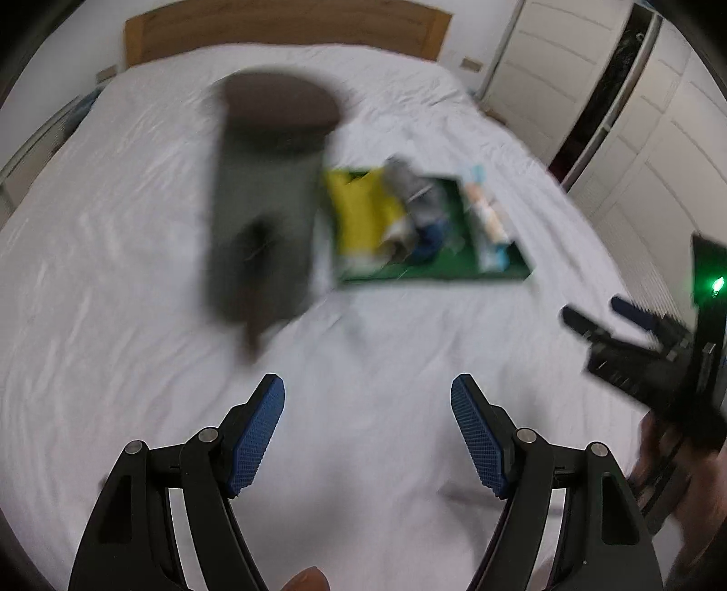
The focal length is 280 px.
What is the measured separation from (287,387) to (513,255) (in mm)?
392

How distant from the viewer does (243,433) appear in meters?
0.08

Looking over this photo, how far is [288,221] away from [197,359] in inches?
6.91

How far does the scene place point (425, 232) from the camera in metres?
0.35

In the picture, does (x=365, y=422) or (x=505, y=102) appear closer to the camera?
(x=365, y=422)

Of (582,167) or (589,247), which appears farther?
(582,167)

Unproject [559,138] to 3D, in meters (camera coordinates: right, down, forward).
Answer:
(1.017, -0.877, 1.007)

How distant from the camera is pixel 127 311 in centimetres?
25.2

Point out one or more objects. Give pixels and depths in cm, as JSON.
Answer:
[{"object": "tray", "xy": [432, 271], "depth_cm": 35.6}, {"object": "tall grey bin-like container", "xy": [268, 205], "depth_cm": 18.8}, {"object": "yellow cloth", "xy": [364, 214], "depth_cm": 38.0}]

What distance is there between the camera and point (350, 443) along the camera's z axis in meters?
0.24

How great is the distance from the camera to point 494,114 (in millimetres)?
1250

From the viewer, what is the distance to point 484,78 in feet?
4.21

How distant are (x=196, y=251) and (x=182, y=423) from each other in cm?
21.5

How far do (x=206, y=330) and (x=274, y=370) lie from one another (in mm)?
91

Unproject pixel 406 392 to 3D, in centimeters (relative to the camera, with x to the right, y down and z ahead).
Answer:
(4.3, 8.9, 28.0)

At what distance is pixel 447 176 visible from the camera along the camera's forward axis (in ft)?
1.56

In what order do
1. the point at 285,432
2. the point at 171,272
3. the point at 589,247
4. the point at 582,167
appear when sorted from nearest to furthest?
the point at 285,432, the point at 171,272, the point at 589,247, the point at 582,167

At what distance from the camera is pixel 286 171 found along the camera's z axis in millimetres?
163
